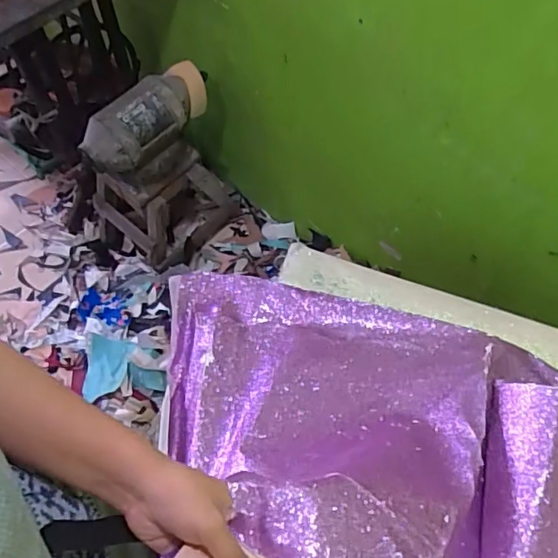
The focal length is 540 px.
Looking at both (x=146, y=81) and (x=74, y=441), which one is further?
(x=146, y=81)

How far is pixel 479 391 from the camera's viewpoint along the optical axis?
50.9cm

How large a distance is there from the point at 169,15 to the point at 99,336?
80.8 centimetres

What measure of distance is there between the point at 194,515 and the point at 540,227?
0.760 m

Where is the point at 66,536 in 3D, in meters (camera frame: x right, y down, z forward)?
(-0.147, 0.178, 0.371)

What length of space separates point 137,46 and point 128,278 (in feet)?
2.068

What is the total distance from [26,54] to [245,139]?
21.30 inches

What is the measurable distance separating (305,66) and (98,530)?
3.382 feet

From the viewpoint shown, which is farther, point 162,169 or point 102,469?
point 162,169

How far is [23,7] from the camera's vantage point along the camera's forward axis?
86.2 centimetres

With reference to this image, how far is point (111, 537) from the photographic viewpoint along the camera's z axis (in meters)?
0.390

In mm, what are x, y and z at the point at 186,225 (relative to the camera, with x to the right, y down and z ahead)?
(-266, -154, 1537)

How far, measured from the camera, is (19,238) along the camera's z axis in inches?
61.71

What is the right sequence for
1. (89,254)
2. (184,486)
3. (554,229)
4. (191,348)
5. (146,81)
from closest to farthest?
(184,486) < (191,348) < (554,229) < (146,81) < (89,254)

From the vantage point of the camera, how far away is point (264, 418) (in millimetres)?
510

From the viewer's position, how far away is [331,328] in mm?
583

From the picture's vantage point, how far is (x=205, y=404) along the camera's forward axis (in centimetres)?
52.7

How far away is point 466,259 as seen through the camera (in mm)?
1045

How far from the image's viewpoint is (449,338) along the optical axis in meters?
0.567

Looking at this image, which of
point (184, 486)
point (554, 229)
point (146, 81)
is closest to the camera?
point (184, 486)

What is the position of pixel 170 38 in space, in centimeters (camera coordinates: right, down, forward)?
(-27.7, -61.0, 136.1)

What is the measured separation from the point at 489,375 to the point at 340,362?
14.6 cm

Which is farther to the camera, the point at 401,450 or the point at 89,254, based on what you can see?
the point at 89,254
